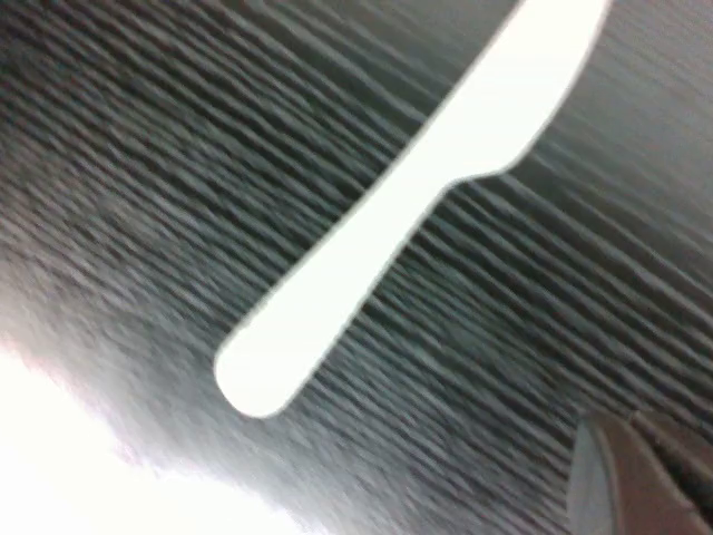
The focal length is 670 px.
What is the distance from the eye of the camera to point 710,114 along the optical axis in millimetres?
201

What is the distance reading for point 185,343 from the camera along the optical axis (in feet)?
0.691

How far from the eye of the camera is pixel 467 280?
8.17 inches

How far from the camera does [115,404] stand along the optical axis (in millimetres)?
213

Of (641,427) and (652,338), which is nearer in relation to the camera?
(641,427)

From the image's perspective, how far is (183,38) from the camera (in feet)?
0.658

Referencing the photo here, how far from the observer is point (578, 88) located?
0.201m

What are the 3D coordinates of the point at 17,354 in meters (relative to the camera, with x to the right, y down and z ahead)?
(-0.105, 0.023, 0.212)

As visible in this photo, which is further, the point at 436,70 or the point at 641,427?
the point at 436,70

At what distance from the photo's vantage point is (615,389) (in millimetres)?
211

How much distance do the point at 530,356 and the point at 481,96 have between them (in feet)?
0.263

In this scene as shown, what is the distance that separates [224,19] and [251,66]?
0.015m

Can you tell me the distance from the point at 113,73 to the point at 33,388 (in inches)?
3.94

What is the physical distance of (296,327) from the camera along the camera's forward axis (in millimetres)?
210

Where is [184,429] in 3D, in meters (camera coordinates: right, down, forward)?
(-0.054, 0.047, 0.214)

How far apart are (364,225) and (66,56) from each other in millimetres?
101

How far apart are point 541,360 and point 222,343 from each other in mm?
99

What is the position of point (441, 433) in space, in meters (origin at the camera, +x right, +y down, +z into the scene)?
(0.027, 0.048, 0.213)

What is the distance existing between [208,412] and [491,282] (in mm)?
97

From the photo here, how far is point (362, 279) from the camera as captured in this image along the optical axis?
20.8 cm
